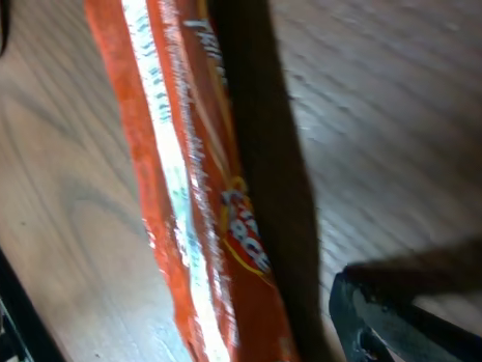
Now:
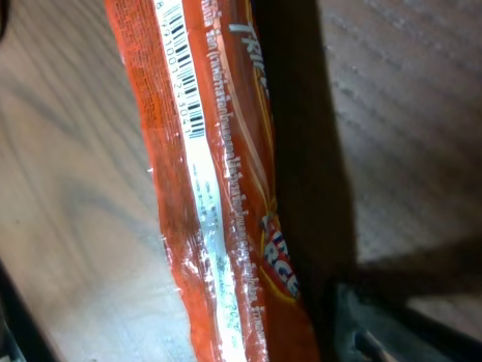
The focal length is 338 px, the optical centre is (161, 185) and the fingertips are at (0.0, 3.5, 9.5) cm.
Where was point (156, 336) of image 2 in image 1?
[150, 326]
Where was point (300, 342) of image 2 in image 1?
[269, 312]
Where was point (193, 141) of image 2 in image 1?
[162, 127]
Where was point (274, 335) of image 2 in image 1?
[240, 303]
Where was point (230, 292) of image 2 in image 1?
[200, 265]
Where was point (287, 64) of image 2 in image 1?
[246, 56]
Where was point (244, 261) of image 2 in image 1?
[209, 235]
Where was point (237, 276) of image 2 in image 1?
[205, 249]
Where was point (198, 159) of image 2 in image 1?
[167, 144]
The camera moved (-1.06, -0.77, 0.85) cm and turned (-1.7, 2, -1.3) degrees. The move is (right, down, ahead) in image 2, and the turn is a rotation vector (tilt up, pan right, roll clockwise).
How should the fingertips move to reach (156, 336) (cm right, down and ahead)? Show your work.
In image 1: (150, 326)
Lens distortion: small
Without the rotation = (150, 326) rotated by (1.7, -2, 1.3) degrees = (135, 314)
Parallax in y = 314 - 336 = -22 px
Pixels from centre = 314 - 185 = 129 px
Depth = (focal length · move down - pixels from centre · move ahead) / parallax = (338 · (-0.77) - 129 · 0.85) / (-22) = (-260.26 - 109.65) / (-22) = -369.91 / (-22) = 16.8 cm
Right of the camera = (x - centre x) · depth / focal length = (156 - 161) · 16.8 / 338 = -0.2 cm
Down from the camera = (y - centre y) · depth / focal length = (336 - 185) · 16.8 / 338 = 7.5 cm
Offset = (right, down, depth) - fingertips = (-0.2, 7.5, 16.8) - (0.0, 3.5, 9.5) = (-0.2, 4.0, 7.3) cm
Between the fingers? no
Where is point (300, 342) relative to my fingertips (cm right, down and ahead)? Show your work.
In image 1: (269, 312)
Lens distortion: small
Without the rotation = (269, 312) rotated by (1.7, -2, 1.3) degrees = (252, 302)
Parallax in x = 252 - 300 = -48 px
Pixels from centre = 252 - 161 = 91 px
Depth = (focal length · move right - pixels from centre · move ahead) / parallax = (338 · (-1.06) - 91 · 0.85) / (-48) = (-358.28 - 77.35) / (-48) = -435.63 / (-48) = 9.1 cm
Right of the camera = (x - centre x) · depth / focal length = (300 - 161) · 9.1 / 338 = 3.7 cm
Down from the camera = (y - centre y) · depth / focal length = (342 - 185) · 9.1 / 338 = 4.2 cm
Offset = (right, down, depth) - fingertips = (3.7, 4.2, 9.1) - (0.0, 3.5, 9.5) = (3.7, 0.7, -0.4) cm
Between the fingers? maybe
